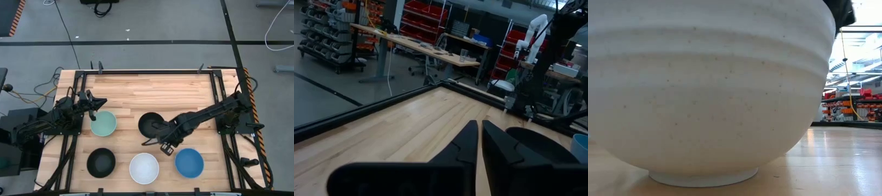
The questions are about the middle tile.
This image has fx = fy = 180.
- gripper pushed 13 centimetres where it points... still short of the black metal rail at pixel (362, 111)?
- Yes
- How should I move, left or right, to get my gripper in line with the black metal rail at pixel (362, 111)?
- Hmm, left.
